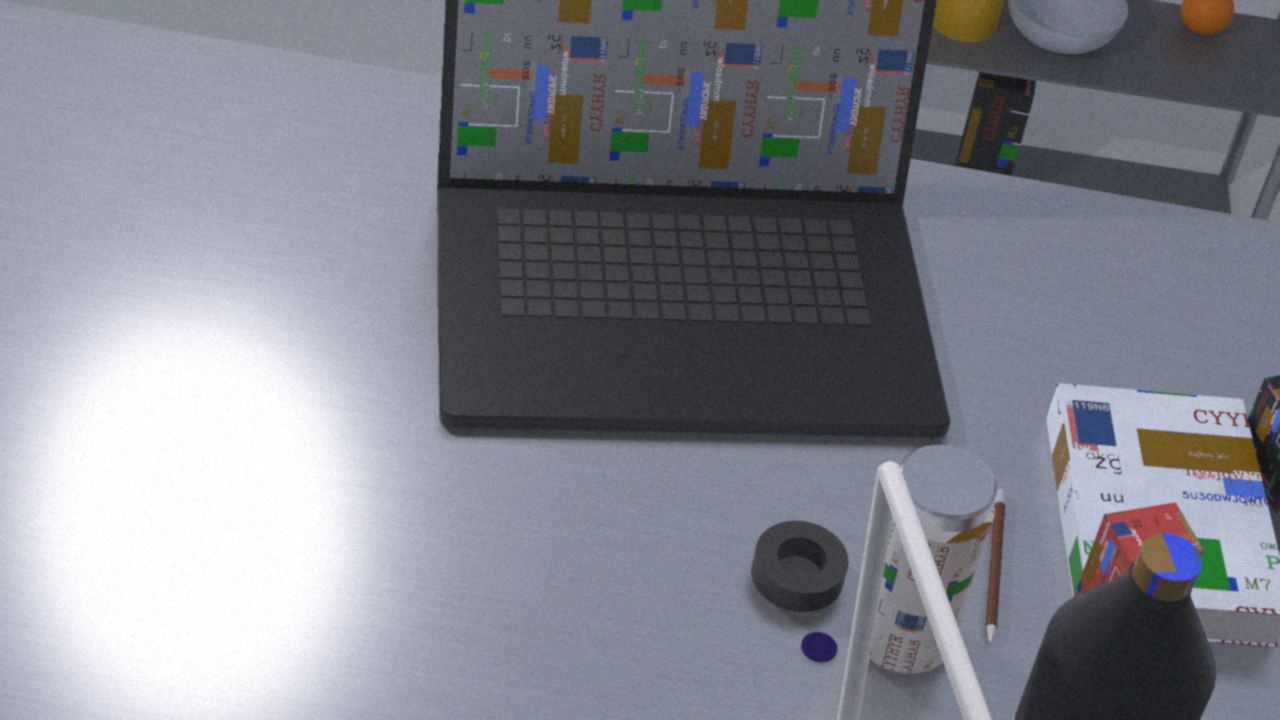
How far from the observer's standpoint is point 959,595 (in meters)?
1.409

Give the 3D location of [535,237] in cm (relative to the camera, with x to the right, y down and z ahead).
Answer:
(-7.6, -8.9, 169.0)

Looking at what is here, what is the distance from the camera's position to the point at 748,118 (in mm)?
1711

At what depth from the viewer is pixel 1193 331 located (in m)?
1.713

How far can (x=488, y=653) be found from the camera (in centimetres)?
143.7

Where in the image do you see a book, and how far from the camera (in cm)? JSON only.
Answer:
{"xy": [1186, 468], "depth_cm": 156.6}

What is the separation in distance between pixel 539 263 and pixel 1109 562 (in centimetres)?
52.7

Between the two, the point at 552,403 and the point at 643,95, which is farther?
the point at 643,95

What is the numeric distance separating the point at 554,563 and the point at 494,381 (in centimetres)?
15.4

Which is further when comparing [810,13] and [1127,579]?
[810,13]

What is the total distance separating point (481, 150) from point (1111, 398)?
48.5cm

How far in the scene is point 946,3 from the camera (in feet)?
9.313

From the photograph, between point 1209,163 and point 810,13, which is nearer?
point 810,13

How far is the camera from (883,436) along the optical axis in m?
1.600

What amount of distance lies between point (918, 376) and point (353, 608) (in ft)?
1.437

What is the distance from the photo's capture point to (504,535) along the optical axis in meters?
1.505

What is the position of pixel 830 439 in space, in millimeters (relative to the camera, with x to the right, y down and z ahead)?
(130, 54, 1596)

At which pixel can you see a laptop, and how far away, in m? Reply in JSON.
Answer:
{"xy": [682, 218], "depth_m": 1.722}

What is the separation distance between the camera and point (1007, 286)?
5.663 feet
